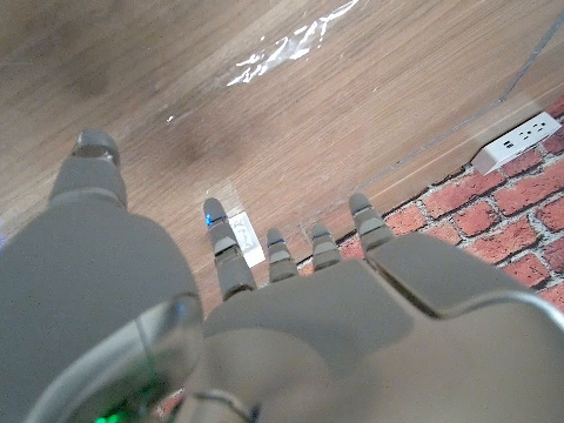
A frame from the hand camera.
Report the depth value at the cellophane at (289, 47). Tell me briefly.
Approximately 18.8 cm.
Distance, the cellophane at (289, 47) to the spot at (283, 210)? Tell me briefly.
Estimated: 24.1 cm.
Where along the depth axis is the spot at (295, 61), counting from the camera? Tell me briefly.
Somewhere near 20.0 cm.
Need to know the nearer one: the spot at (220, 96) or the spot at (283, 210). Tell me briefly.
That's the spot at (220, 96).
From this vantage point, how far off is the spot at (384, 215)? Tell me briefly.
Roughly 72.7 cm.
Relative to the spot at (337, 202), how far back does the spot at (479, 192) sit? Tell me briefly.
The spot at (479, 192) is farther by 20.6 cm.
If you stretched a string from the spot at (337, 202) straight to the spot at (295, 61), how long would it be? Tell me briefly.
It comes to 31.7 cm.
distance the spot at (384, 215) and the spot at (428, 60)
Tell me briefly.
I'd say 48.2 cm.
